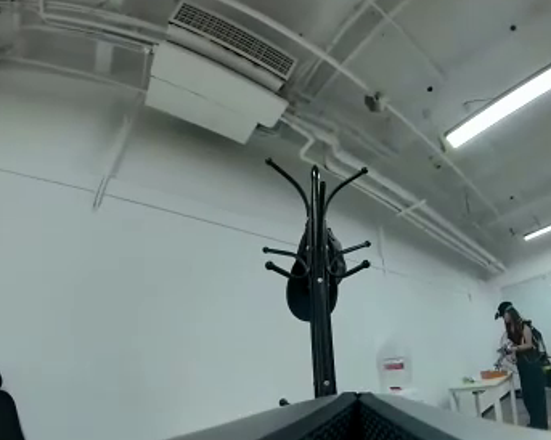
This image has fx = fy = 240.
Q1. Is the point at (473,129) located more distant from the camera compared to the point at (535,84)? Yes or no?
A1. yes

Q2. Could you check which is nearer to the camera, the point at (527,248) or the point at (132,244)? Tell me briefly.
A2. The nearer one is the point at (132,244).

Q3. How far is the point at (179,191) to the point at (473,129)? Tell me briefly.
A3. Roughly 2.3 m in a straight line.

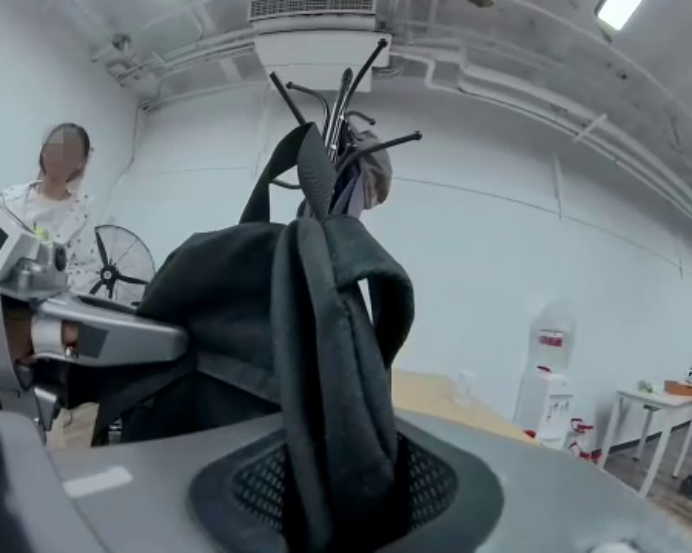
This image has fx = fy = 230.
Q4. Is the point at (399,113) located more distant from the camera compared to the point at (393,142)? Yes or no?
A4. yes

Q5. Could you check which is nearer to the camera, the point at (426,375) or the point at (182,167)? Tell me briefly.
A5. The nearer one is the point at (426,375).

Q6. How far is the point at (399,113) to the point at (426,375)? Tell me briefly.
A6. Roughly 2.0 m in a straight line.

